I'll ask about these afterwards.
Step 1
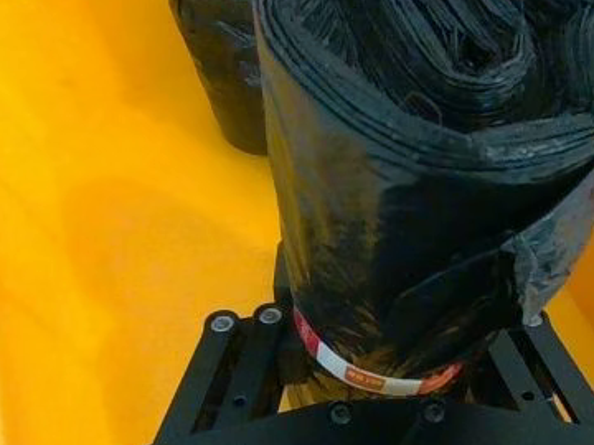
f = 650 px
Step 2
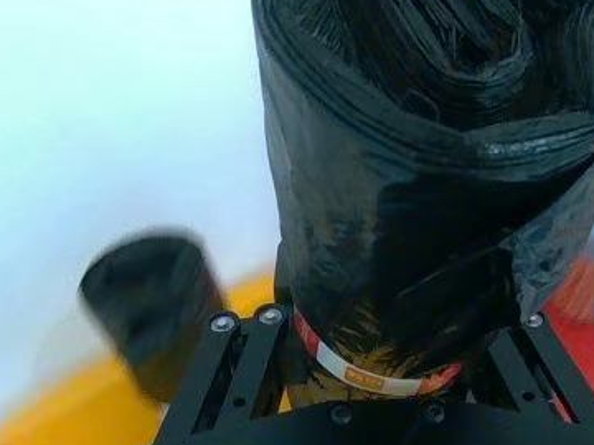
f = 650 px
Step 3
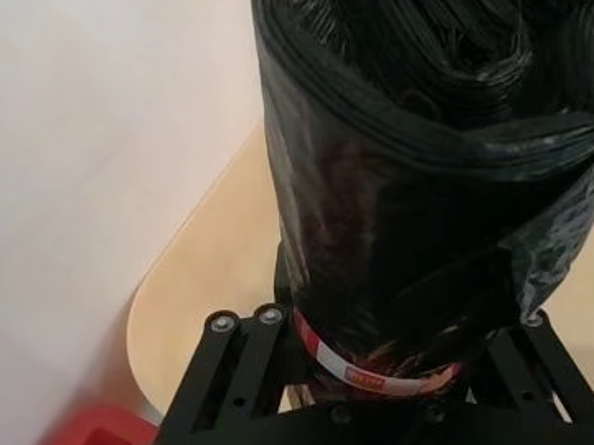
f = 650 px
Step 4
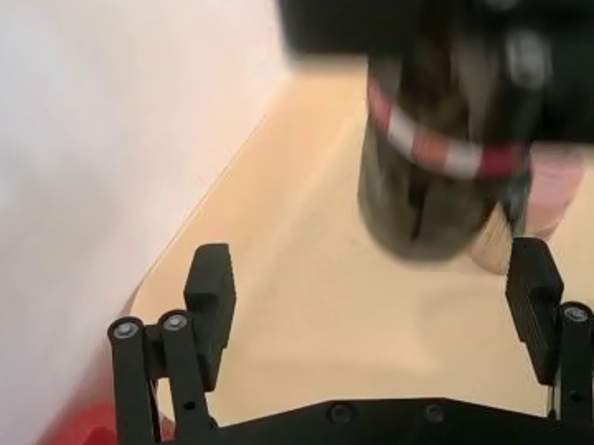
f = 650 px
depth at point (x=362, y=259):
41.1 cm
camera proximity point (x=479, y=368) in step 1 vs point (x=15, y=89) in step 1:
point (x=479, y=368) in step 1
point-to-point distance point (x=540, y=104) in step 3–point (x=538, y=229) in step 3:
1.7 cm
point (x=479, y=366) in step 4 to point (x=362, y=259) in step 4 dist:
9.7 cm
